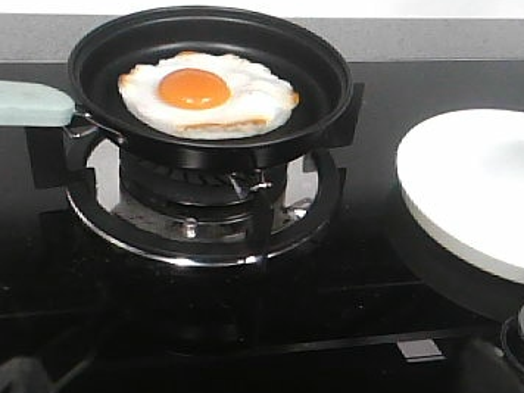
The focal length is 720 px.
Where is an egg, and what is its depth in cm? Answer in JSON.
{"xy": [193, 94], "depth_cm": 41.8}
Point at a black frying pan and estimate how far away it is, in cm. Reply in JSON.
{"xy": [298, 56], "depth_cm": 46.8}
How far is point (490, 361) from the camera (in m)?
0.10
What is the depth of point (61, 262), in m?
0.41
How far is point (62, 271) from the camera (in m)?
0.41
